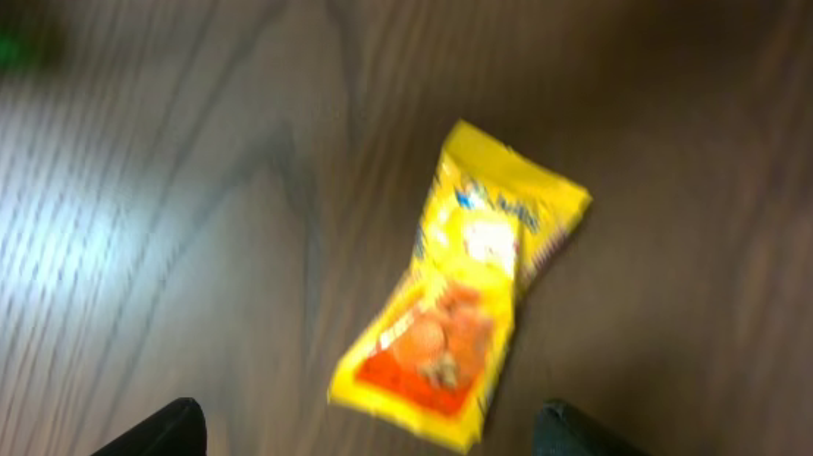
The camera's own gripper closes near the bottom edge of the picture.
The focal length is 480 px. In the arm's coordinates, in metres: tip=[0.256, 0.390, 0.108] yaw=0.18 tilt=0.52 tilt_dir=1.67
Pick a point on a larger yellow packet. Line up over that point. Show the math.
Larger yellow packet: at (420, 365)
Where the gripper would land: (351, 367)
Gap right in the picture ≈ 0.027 m
Gap up in the picture ≈ 0.001 m
Picture right, in the arm's axes = (cos(yaw), sin(yaw)) = (cos(0.18), sin(0.18)) = (0.984, 0.179)
Picture up, in the arm's axes = (-sin(yaw), cos(yaw)) = (-0.179, 0.984)
Move = gap right × picture right + gap up × picture up = 0.027 × (0.984, 0.179) + 0.001 × (-0.179, 0.984) = (0.026, 0.006) m
New position = tip + move = (0.256, 0.390) + (0.026, 0.006) = (0.282, 0.396) m
Distance to move = √(0.026² + 0.006²) = 0.027 m
Already lined up (within 0.02 m)? 0.027 ≥ 0.02, so no
